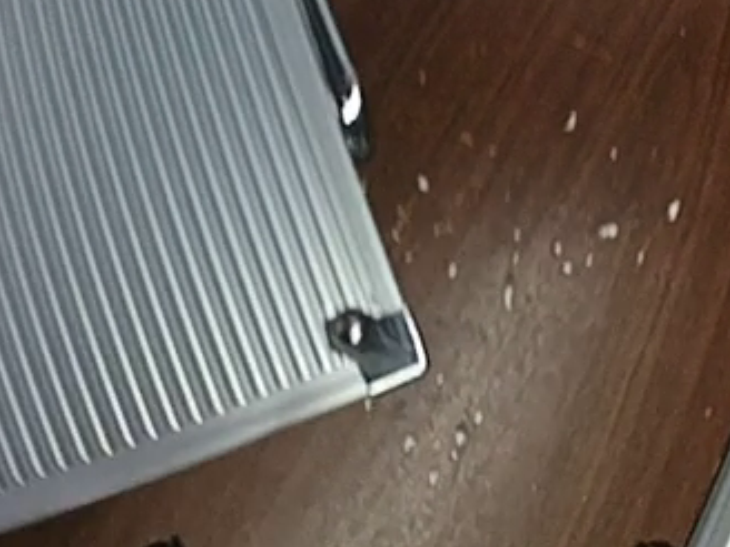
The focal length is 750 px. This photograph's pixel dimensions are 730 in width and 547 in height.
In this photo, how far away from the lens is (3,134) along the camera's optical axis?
0.460ft

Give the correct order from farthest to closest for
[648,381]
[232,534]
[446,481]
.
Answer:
1. [648,381]
2. [446,481]
3. [232,534]

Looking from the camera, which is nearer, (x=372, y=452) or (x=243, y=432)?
(x=243, y=432)

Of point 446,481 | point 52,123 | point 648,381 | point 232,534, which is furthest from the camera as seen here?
point 648,381

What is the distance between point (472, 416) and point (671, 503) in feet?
0.295

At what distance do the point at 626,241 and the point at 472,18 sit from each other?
3.81 inches

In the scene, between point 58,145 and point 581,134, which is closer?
point 58,145

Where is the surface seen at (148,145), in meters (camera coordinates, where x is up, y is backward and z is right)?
(0.026, -0.150, -0.045)

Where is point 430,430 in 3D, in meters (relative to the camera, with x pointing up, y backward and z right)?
(-0.049, -0.229, 0.020)

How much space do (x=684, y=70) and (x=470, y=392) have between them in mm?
159

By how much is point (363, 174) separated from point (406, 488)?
9.8 centimetres

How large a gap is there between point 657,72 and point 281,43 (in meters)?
0.176

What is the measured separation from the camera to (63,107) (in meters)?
0.145

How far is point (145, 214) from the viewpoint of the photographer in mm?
148

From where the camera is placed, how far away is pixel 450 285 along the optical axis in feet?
0.776

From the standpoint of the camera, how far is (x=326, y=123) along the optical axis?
163mm

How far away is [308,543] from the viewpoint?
0.703 ft

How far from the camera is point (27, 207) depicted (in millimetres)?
141

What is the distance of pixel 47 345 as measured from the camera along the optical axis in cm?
14.0

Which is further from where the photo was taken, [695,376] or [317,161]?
[695,376]

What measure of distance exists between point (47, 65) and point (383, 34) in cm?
12.6

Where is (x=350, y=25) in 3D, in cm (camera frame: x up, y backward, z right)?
(8.1, -23.6, -0.5)

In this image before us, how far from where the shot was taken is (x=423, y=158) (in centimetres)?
23.8
